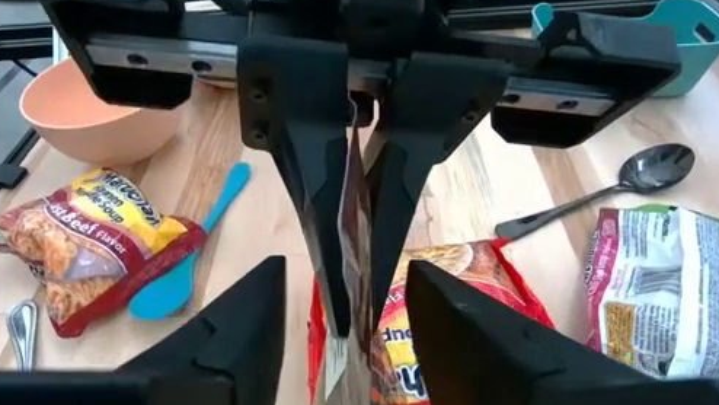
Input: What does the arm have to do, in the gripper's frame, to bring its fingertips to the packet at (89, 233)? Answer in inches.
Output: You'd move 6.3 inches left, 3.3 inches down and 7.9 inches forward.
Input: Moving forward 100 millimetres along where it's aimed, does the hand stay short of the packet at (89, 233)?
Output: yes
